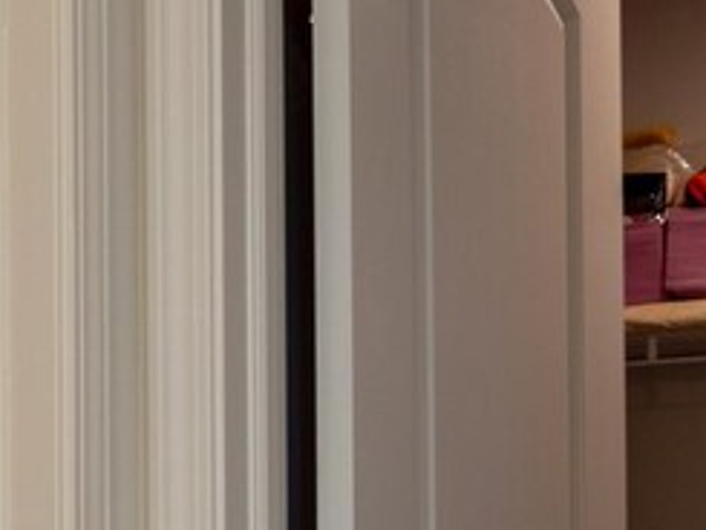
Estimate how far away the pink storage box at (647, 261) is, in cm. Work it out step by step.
Endpoints: (644, 216), (644, 305)
Actual size: about 13.7 cm
Apparent size = 305 - 216 = 89 px
Focal length: about 2620 px
Depth = focal length * actual size / apparent size = 2620 * 13.7 / 89 = 403.3 cm
